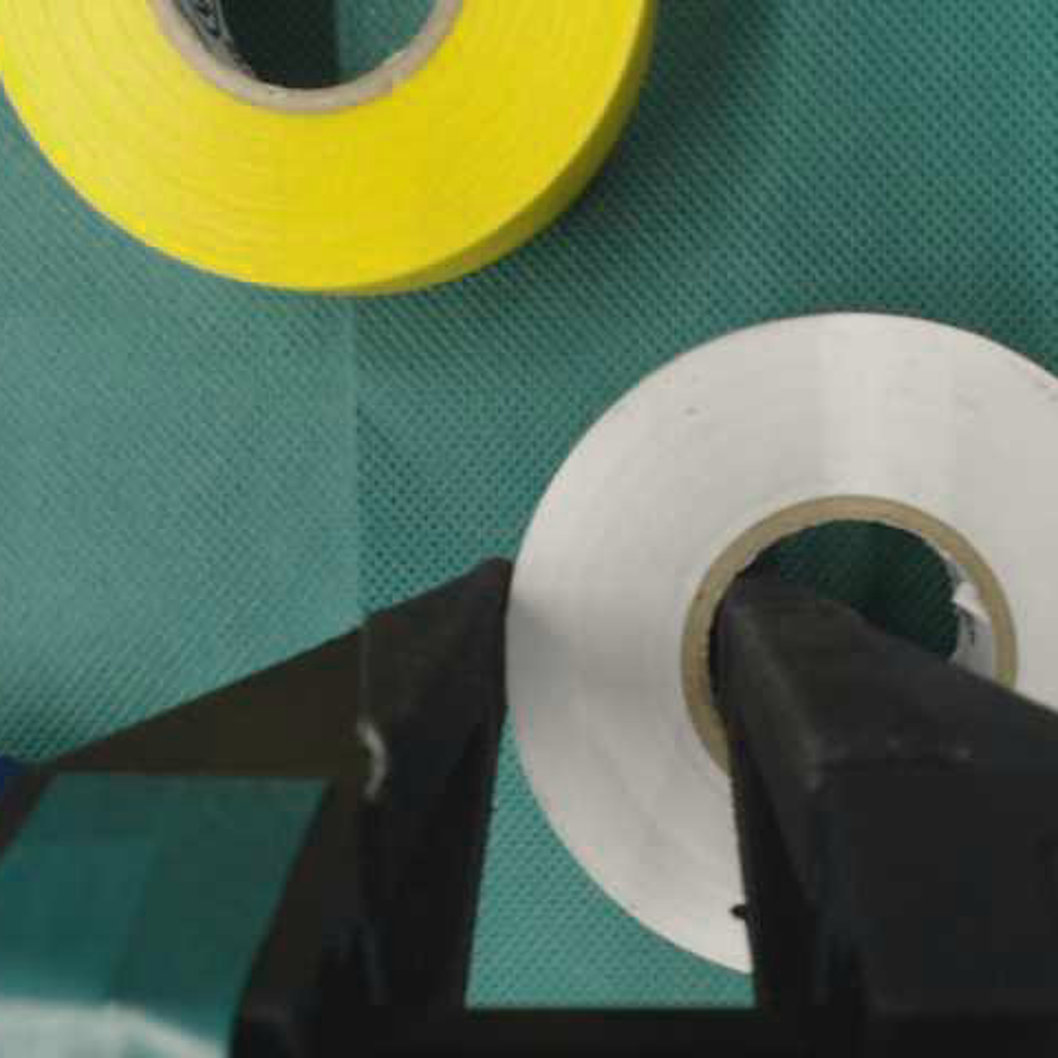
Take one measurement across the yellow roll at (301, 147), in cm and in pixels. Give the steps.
Actual size ≈ 6.3 cm
Edges: (38, 147), (611, 147)
Size in the image = 611 − 38 = 573 px
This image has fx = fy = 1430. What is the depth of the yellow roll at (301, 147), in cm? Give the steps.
Depth = focal length × actual size / size in the image = 1430 × 6.3 / 573 = 15.7 cm
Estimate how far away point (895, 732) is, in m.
0.097
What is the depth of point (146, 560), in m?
0.181
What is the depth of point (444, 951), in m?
0.121
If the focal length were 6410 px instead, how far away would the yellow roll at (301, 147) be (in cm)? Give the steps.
Depth = focal length × actual size / size in the image = 6410 × 6.3 / 573 = 70.5 cm
